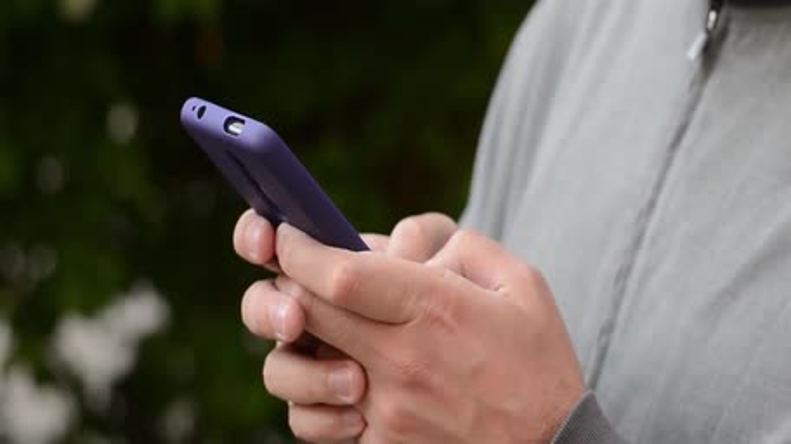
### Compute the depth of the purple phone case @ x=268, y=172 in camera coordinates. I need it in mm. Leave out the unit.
822

